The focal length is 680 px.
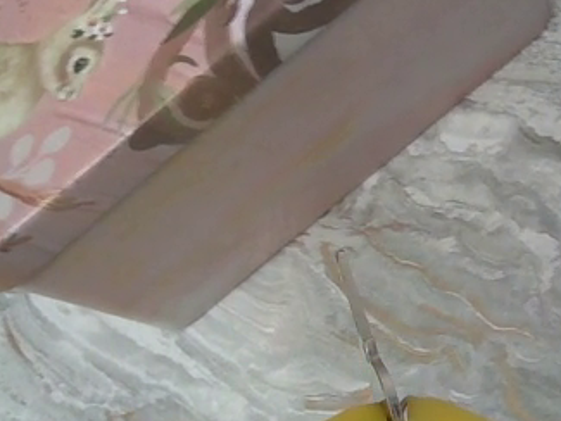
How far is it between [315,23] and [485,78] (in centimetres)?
8.0

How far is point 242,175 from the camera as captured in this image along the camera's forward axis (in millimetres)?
188

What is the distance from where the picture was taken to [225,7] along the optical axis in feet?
0.52

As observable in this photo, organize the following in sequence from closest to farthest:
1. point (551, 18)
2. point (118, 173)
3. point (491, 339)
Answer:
point (118, 173) < point (491, 339) < point (551, 18)

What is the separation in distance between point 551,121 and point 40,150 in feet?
0.47

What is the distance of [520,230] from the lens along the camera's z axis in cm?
19.1

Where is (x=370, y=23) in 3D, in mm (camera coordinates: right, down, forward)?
(22, -47, 166)

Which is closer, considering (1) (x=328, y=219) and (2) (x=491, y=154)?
(2) (x=491, y=154)

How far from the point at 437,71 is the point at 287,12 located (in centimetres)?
6.4

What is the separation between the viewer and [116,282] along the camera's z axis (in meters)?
0.20

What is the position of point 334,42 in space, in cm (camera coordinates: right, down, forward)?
(1.3, -4.2, 16.5)

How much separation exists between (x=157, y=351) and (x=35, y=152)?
95mm

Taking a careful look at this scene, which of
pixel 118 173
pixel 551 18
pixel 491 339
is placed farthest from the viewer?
pixel 551 18

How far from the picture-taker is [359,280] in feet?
0.69

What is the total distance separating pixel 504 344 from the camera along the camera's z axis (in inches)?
7.21

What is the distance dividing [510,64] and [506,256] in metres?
0.07

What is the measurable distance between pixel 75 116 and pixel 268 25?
52 mm

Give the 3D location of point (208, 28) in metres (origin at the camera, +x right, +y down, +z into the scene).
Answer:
(-0.016, -0.042, 0.157)

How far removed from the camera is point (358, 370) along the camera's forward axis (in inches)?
7.96

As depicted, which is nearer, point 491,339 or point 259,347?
point 491,339

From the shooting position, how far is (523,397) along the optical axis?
6.94 inches

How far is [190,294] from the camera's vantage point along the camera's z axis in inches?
8.74
